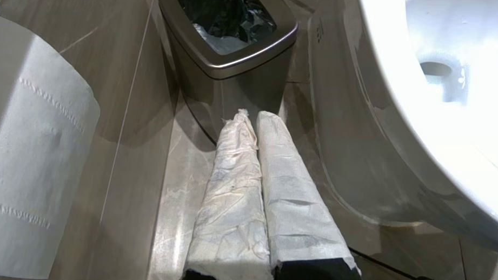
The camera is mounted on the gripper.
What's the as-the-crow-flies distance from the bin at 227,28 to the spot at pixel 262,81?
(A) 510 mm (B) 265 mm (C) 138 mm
C

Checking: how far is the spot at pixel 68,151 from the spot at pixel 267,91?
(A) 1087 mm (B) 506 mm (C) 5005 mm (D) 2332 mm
B

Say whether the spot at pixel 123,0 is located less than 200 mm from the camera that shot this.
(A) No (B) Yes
A

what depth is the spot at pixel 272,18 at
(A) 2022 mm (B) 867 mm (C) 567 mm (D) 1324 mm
C

